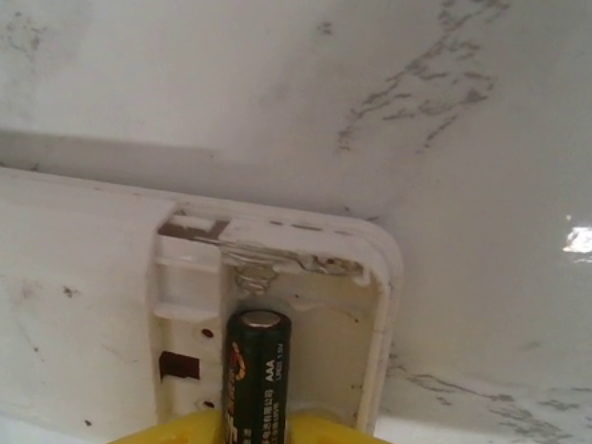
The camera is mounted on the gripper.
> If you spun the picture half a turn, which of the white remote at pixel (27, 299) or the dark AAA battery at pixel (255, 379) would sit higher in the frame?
the dark AAA battery
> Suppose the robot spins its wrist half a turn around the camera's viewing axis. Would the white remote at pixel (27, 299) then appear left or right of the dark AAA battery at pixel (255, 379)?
right
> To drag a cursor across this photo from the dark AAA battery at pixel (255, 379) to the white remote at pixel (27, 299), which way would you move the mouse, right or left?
left
